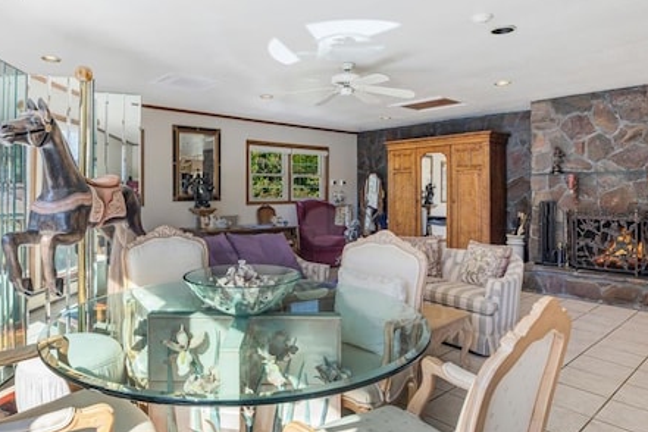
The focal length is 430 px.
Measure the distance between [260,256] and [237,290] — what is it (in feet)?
5.63

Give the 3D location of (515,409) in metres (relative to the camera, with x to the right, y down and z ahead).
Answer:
(0.50, 0.51, 1.24)

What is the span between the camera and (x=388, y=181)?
25.2 ft

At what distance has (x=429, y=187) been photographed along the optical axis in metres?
7.15

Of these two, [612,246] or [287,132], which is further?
[287,132]

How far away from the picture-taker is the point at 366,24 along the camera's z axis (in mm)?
2888

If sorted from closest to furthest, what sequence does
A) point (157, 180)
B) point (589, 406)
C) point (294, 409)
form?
point (294, 409) < point (589, 406) < point (157, 180)

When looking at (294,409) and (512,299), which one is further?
(512,299)

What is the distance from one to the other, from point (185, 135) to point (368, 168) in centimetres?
381

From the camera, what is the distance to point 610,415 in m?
2.82

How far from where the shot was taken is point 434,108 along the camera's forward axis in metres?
6.11

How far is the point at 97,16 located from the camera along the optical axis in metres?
2.59

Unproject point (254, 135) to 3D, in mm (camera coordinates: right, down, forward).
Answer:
(-1137, -1308, 6872)

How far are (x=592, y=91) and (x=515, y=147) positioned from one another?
1.42 meters

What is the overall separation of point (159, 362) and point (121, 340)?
0.34 m

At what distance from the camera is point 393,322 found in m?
2.29

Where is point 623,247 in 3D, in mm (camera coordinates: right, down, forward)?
(3415, 340, 5364)

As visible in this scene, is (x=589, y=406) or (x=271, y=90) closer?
(x=589, y=406)

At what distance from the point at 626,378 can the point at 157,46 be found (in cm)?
420

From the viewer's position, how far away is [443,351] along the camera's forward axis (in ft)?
12.2

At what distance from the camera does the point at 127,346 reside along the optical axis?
6.26 feet

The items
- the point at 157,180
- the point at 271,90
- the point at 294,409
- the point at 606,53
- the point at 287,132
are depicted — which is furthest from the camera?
the point at 287,132

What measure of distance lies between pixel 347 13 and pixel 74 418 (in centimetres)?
254
